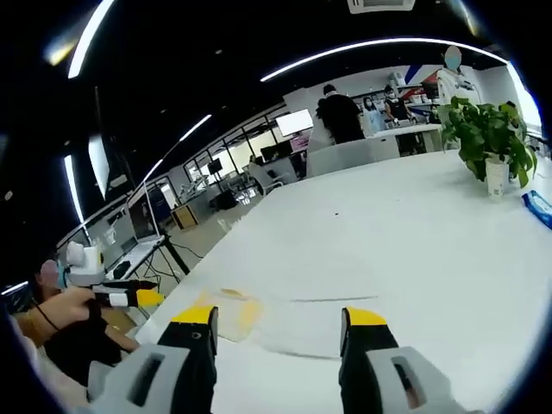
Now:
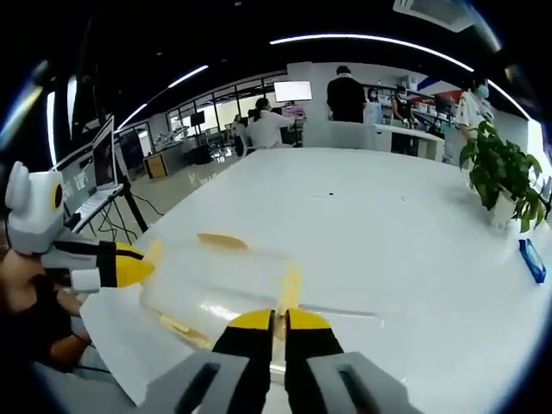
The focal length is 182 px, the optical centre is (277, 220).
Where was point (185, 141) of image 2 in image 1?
[207, 189]
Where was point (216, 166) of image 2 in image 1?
[242, 209]
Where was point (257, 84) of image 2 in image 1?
[262, 121]
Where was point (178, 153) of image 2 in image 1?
[203, 202]
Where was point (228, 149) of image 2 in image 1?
[250, 190]
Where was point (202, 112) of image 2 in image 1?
[217, 159]
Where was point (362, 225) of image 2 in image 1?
[362, 233]
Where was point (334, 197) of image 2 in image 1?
[341, 216]
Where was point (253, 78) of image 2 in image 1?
[256, 116]
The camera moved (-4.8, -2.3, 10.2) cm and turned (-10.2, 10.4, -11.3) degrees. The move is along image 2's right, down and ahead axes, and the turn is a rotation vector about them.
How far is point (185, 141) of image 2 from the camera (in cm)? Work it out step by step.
Match in image 1: (207, 189)
Lens distortion: too large to triangulate
Estimated depth: about 403.7 cm
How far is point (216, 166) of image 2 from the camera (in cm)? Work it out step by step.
Match in image 1: (242, 209)
Lens distortion: small
With the camera's turn undone = (242, 209) rotated by (10.2, -10.4, 11.3) degrees = (211, 164)
Shift in x = 211 - 216 = -5 px, too small to triangulate
Estimated depth: about 345.6 cm
